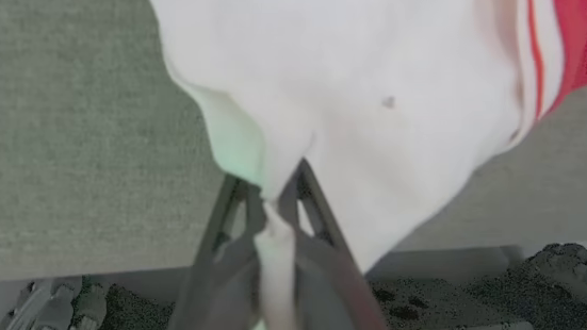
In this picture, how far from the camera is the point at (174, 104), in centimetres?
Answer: 13.6 centimetres
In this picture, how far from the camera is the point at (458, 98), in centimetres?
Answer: 13.7 centimetres
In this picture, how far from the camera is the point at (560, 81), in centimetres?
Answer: 14.8 centimetres
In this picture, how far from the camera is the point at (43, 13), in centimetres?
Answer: 11.8 centimetres
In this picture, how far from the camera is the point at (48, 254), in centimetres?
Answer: 14.6 centimetres
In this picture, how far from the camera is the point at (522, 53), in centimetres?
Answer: 14.0 centimetres
